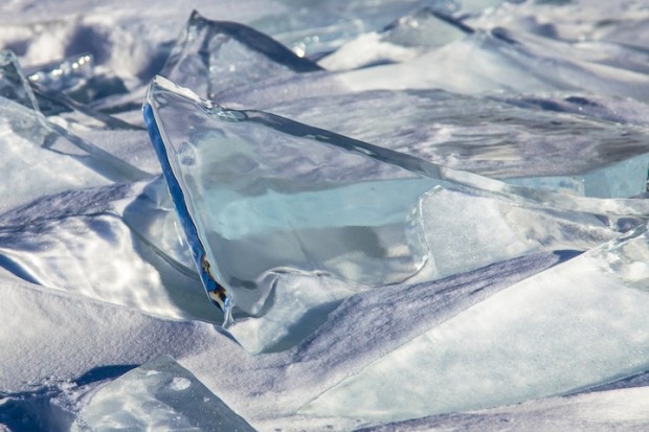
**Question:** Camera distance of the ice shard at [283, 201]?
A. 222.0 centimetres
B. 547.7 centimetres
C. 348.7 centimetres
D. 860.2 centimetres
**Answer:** A

